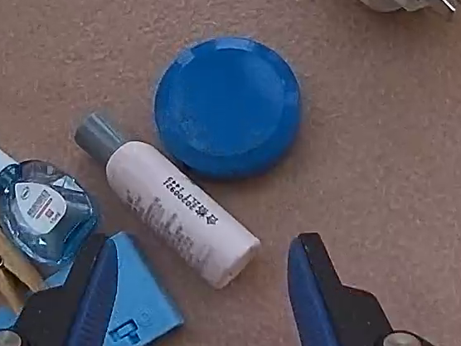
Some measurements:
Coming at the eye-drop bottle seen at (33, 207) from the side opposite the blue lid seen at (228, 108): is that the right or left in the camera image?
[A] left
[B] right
[A] left
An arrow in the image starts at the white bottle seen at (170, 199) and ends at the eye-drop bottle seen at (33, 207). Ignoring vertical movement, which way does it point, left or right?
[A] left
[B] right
[A] left
